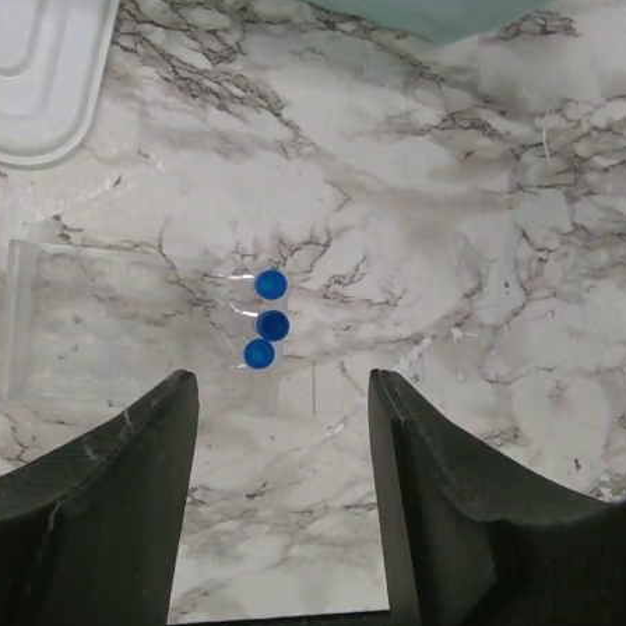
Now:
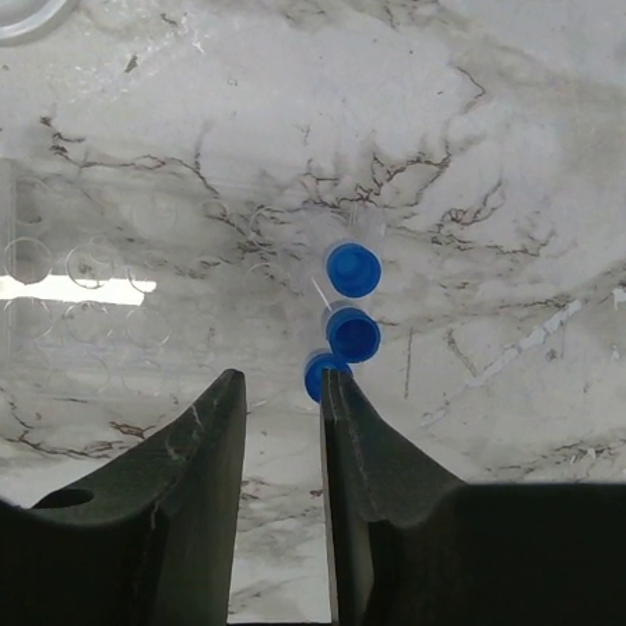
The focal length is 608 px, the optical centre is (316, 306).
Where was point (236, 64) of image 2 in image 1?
[187, 182]
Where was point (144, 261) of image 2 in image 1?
[121, 314]
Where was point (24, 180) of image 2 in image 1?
[39, 257]
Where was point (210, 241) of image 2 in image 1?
[169, 298]
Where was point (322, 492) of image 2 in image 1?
[258, 495]
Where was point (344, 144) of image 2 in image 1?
[260, 232]
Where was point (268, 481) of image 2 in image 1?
[213, 487]
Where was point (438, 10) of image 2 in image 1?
[315, 149]
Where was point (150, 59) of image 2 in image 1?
[129, 178]
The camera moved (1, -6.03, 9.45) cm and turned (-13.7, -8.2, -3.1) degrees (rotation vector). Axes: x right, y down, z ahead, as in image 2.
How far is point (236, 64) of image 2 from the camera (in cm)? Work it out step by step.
Match in image 1: (187, 182)
Lens distortion: small
Without the rotation = (187, 182) rotated by (13.7, 8.2, 3.1) degrees = (281, 19)
Parallax in x = 281 - 236 = 45 px
Pixels from centre = 281 - 316 = -35 px
Depth = (focal length * move right - pixels from centre * move ahead) / parallax = (608 * 1 - (-35) * 9.45) / 45 = (608 - (-330.75)) / 45 = 938.75 / 45 = 20.9 cm
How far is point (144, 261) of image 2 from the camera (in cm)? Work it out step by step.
Match in image 1: (121, 314)
Lens distortion: small
Without the rotation = (121, 314) rotated by (13.7, 8.2, 3.1) degrees = (214, 160)
Parallax in y = 160 - 261 = -101 px
Pixels from centre = 160 - 306 = -146 px
Depth = (focal length * move down - pixels from centre * move ahead) / parallax = (608 * (-6.03) - (-146) * 9.45) / (-101) = (-3666.24 - (-1379.7)) / (-101) = -2286.54 / (-101) = 22.6 cm
